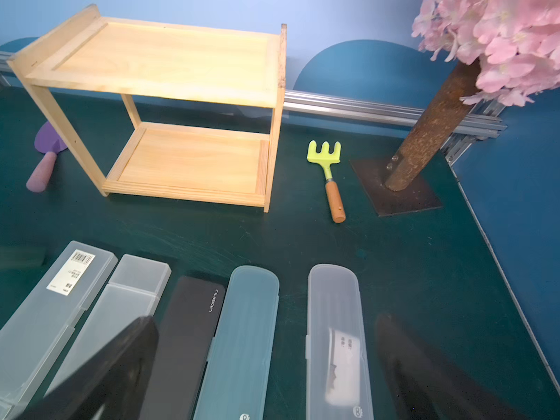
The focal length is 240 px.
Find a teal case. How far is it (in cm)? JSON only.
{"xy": [232, 397], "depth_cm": 27.7}
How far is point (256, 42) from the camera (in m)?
0.357
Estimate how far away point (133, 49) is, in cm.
32.0
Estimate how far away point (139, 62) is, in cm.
30.0
